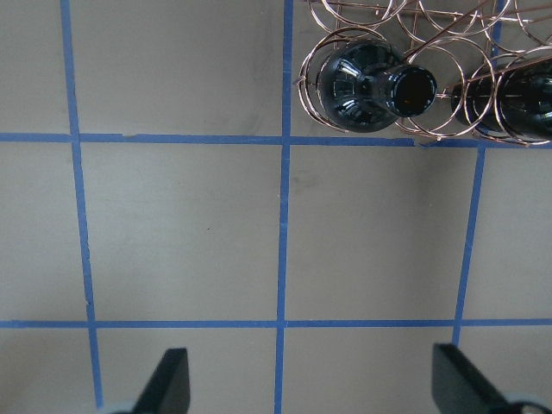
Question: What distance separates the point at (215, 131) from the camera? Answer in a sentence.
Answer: I'd say 46.6 centimetres.

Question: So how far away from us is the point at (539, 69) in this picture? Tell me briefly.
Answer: Close to 32.4 centimetres.

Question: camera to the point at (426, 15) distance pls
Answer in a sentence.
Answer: Its depth is about 44.1 centimetres.

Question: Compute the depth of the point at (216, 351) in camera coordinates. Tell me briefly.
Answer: 53.2 centimetres, roughly.

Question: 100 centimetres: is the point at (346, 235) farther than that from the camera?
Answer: No.

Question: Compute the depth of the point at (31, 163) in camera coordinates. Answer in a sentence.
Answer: It's 46.8 centimetres away.

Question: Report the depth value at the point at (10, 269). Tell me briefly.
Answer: Looks like 49.6 centimetres.

